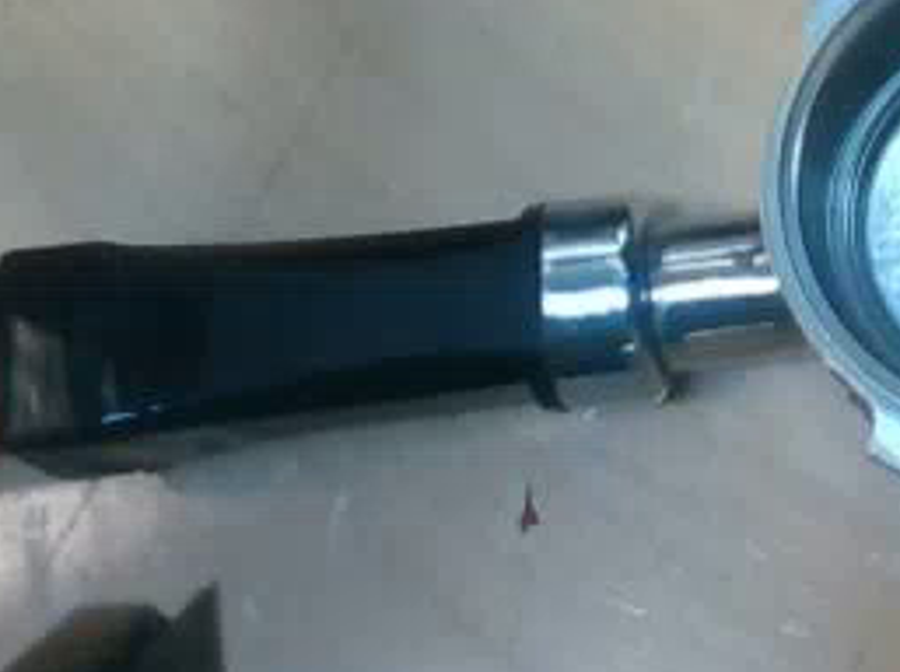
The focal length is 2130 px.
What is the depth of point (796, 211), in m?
0.23
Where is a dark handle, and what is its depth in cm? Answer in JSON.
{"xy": [176, 348], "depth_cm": 25.9}
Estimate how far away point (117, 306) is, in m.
0.26
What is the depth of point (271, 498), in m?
0.28
